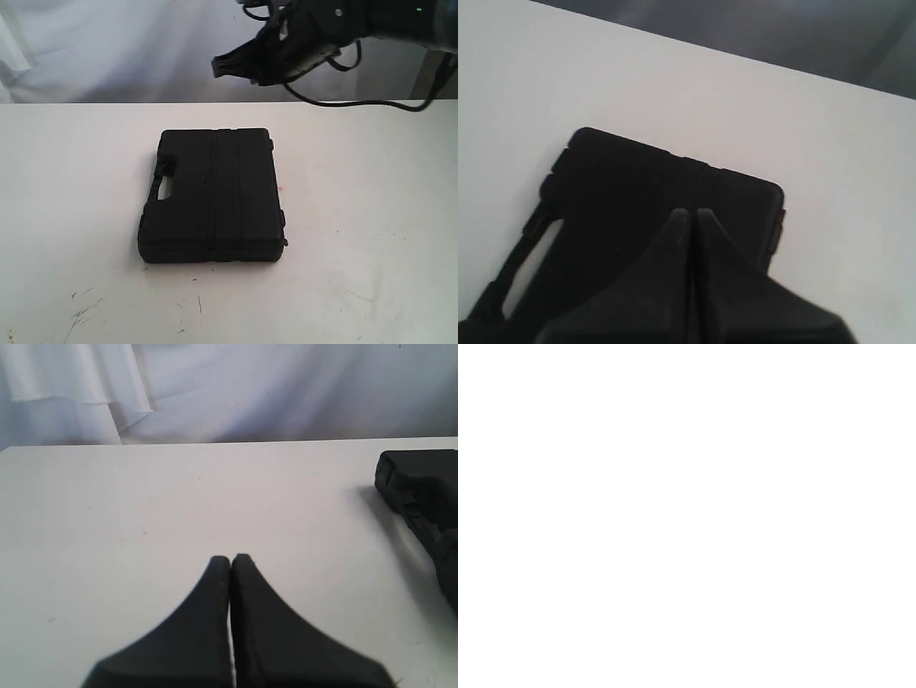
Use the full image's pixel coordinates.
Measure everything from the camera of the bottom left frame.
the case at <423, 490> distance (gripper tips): 0.390m
